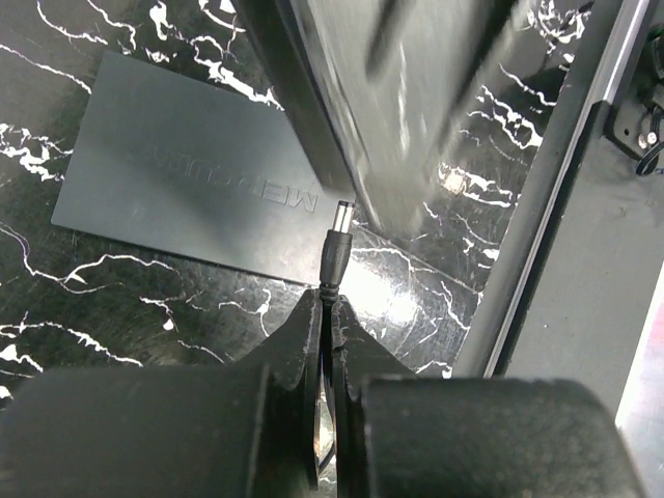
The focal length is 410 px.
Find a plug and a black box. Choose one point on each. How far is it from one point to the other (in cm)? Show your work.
Plug: at (336, 230), depth ~ 12.6 cm
Black box: at (192, 176), depth ~ 22.8 cm
Offset across the image ~ 8.8 cm
Depth offset = 22.8 - 12.6 = 10.2 cm
Distance = sqrt(offset across the image**2 + depth offset**2) = sqrt(8.8**2 + 10.2**2) = 13.5 cm
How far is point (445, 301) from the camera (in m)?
0.302
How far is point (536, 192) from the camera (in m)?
0.335
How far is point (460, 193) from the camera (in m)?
0.309
